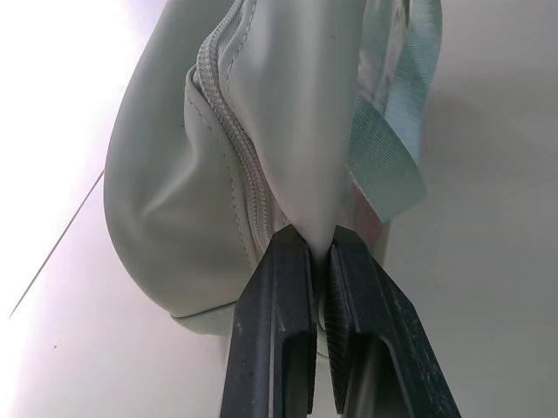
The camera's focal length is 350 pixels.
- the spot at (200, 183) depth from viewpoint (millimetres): 99
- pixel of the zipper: (228, 131)
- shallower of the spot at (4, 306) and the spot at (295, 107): spot at (295, 107)
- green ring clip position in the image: no green ring clip in this image
